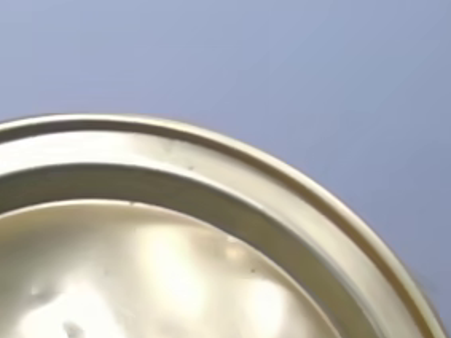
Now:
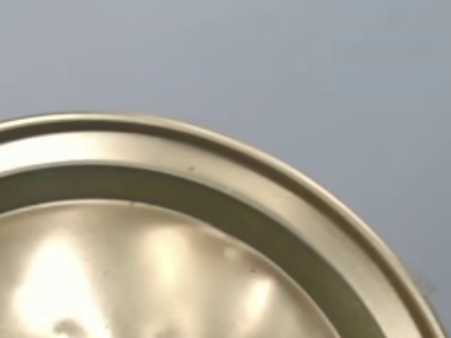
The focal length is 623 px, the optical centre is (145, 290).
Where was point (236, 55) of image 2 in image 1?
out of view
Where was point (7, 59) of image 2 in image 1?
out of view
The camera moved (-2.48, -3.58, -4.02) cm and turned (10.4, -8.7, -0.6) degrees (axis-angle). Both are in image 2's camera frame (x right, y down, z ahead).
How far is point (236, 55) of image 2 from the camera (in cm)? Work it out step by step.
Same point in image 1: out of view, so can't triangulate
Depth ≈ 25.0 cm
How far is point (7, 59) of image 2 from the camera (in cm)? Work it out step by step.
Same point in image 1: out of view, so can't triangulate
Depth ≈ 25.6 cm
